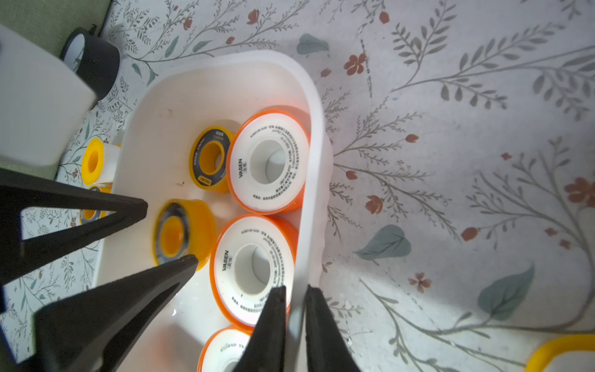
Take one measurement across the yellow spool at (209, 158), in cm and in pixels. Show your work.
Physical span ~ 5.3 cm
Edge pixels: (207, 190), (213, 126)
Span in pixels = sqrt((213 - 207)**2 + (190 - 126)**2) = 64 px
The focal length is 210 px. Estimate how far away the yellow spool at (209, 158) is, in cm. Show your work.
Depth = focal length * physical span / span in pixels = 210 * 5.3 / 64 = 17.4 cm
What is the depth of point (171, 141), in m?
0.185
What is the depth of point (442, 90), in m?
0.134
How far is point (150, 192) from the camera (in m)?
0.177
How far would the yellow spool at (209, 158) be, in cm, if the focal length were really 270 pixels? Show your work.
Depth = focal length * physical span / span in pixels = 270 * 5.3 / 64 = 22.4 cm
